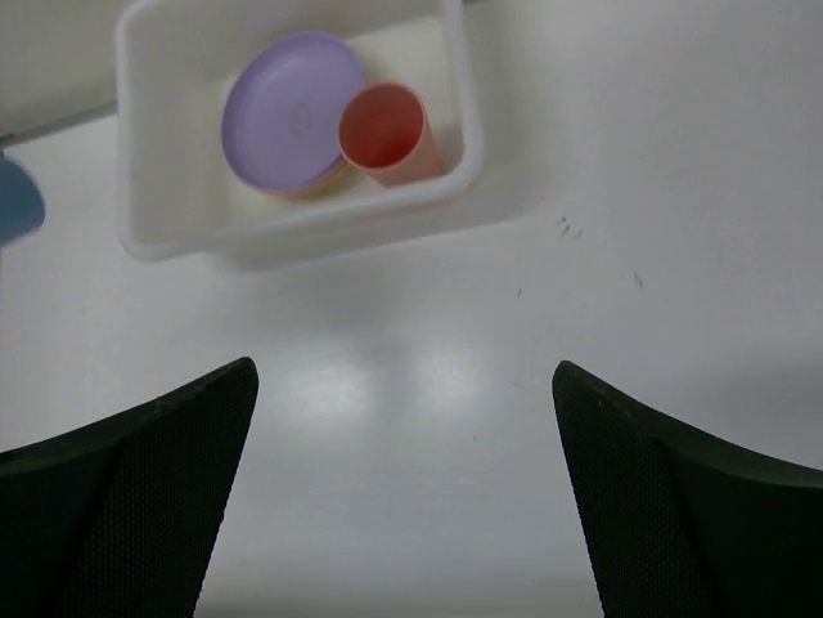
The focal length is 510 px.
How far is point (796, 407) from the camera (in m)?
0.458
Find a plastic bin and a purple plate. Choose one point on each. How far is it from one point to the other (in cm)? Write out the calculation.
Plastic bin: pixel (184, 50), depth ≈ 61.7 cm
Purple plate: pixel (287, 102), depth ≈ 61.6 cm
Gap across the image ≈ 14.4 cm
Depth gap = 61.7 - 61.6 = 0.1 cm
Distance = √(gap across the image² + depth gap²) = √(14.4² + 0.1²) = 14.4 cm
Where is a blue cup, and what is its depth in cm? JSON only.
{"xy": [21, 200], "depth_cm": 35.3}
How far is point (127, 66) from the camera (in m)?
0.559
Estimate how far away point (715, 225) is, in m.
0.496
